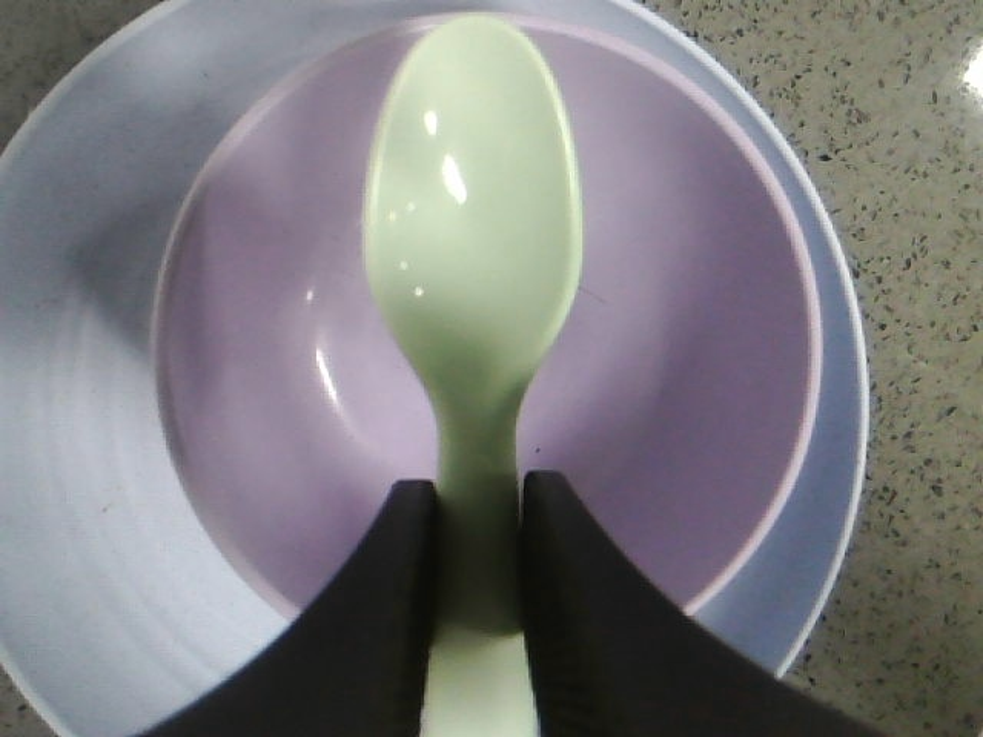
### In a straight line, how far is the lavender bowl from the fingertips, in m? Roughly is fine.
~0.09 metres

### how far the mint-green spoon from gripper fingers
(in m) Roughly is fine.
~0.05 metres

